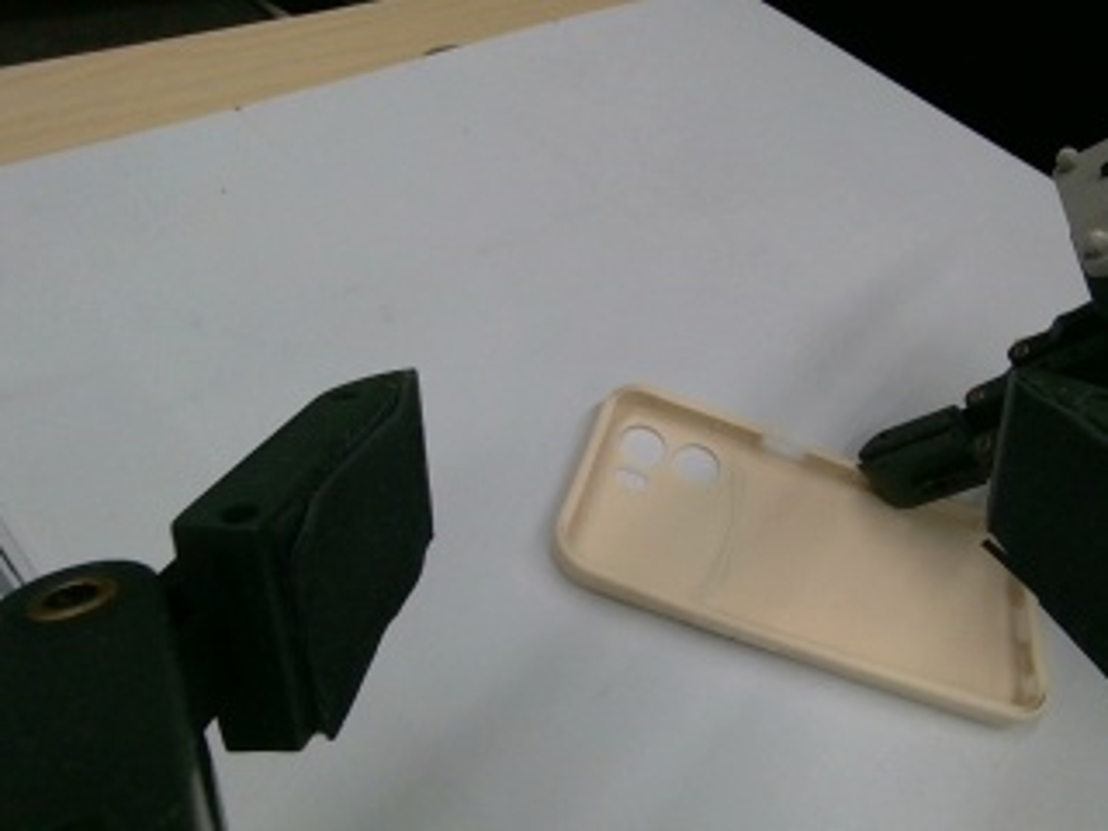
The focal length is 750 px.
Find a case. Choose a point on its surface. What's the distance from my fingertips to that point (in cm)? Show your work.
Where the fingertips would meet: pixel (730, 429), depth ≈ 11.2 cm
Case: pixel (798, 562), depth ≈ 26.2 cm
Forward = object depth - fingertip depth = 26.2 - 11.2 = 15.0 cm
Right of the fingertips ≈ 3.7 cm
Down from the fingertips ≈ 4.9 cm
Straight-line distance = sqrt(forward^2 + right^2 + down^2) = sqrt(15.0^2 + 3.7^2 + 4.9^2) = 16.2 cm
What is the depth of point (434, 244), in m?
0.32
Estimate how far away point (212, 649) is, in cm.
6.8
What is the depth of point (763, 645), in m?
0.24
